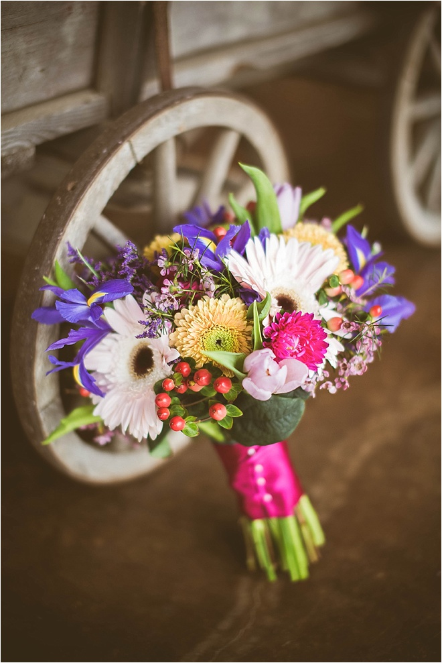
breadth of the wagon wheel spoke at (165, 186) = 0.7 in
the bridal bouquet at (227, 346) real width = 10.4 in
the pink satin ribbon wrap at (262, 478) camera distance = 25.5 in
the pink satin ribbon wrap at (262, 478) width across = 2.2 in
